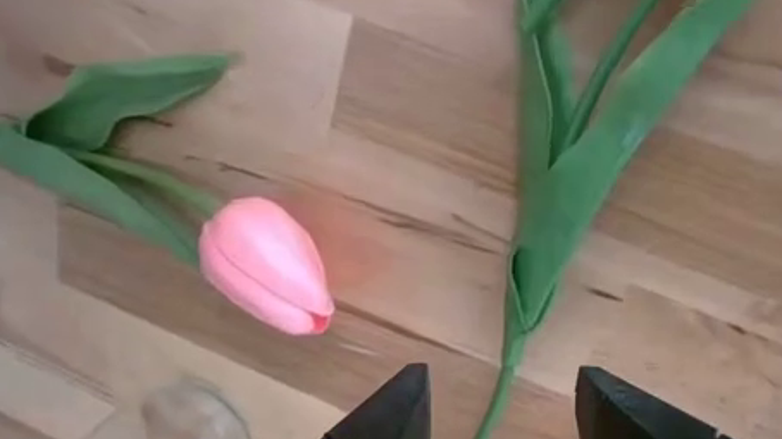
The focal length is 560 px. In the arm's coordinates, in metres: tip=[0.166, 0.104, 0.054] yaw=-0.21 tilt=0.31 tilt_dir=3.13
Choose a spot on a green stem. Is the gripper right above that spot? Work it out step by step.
Green stem: at (543, 253)
Where the gripper would land: (553, 285)
Offset right in the image ≈ -0.003 m
Offset up in the image ≈ 0.010 m
Image right, in the arm's axes = (cos(yaw), sin(yaw)) = (cos(-0.21), sin(-0.21)) = (0.978, -0.208)
Image up, in the arm's axes = (-sin(yaw), cos(yaw)) = (0.208, 0.978)
Move = offset right · image right + offset up · image up = -0.003 · (0.978, -0.208) + 0.010 · (0.208, 0.978) = (-0.001, 0.010) m
Target = tip + move = (0.166, 0.104) + (-0.001, 0.010) = (0.165, 0.114) m
Length of the move = √((-0.001)² + 0.010²) = 0.010 m
Lined up (within 0.02 m)? 0.010 < 0.02, so yes
